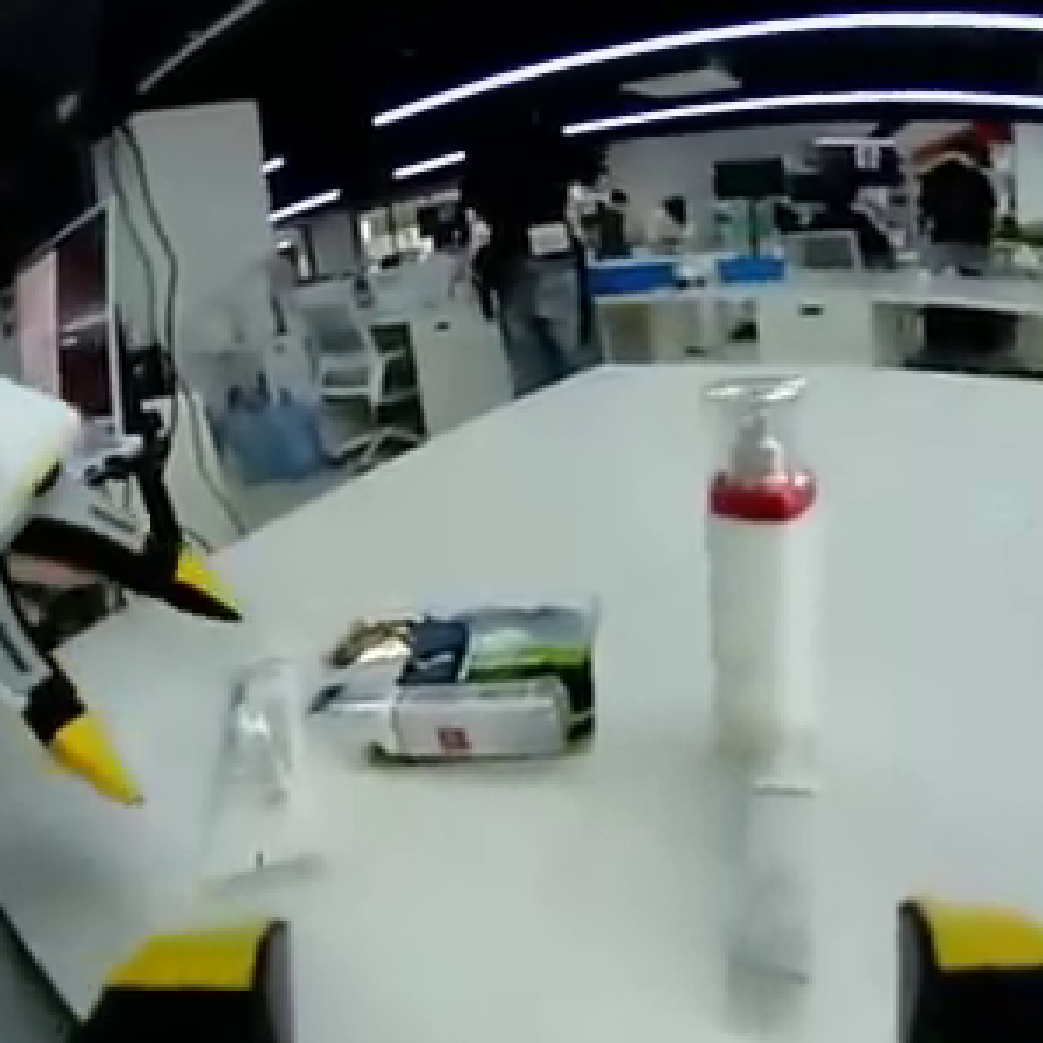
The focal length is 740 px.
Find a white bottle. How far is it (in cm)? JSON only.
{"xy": [764, 596], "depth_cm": 27.9}
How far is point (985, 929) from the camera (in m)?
0.089
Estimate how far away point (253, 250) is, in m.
4.079
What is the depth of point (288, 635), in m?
0.490
